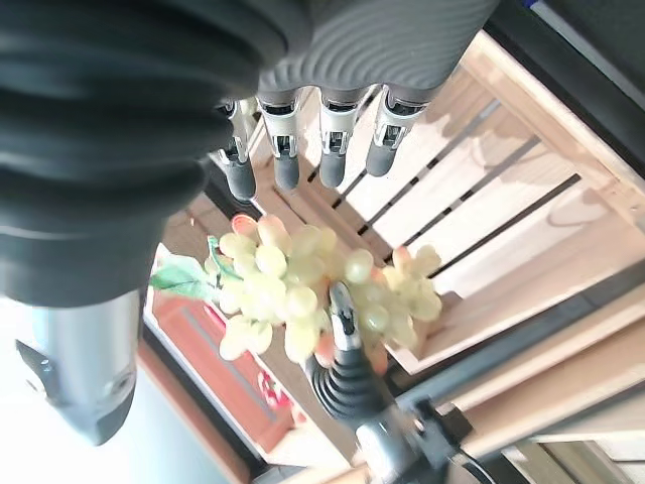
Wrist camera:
Input: Estimate how far from the lens the surface at (x=334, y=82) is. [centimeters]
Output: About 9.2 centimeters
Input: Between the surface at (x=182, y=234) and the surface at (x=130, y=296), what's closest to the camera?
Output: The surface at (x=130, y=296)
Input: Let me know the depth of the surface at (x=113, y=383). [centimeters]
Output: About 6.9 centimeters
Input: What margin of depth does the surface at (x=313, y=342) have over the surface at (x=157, y=79), in centimeters?
Output: About 18.3 centimeters
Input: Distance of the surface at (x=183, y=349) from the lens, in centimeters?
Output: About 76.9 centimeters
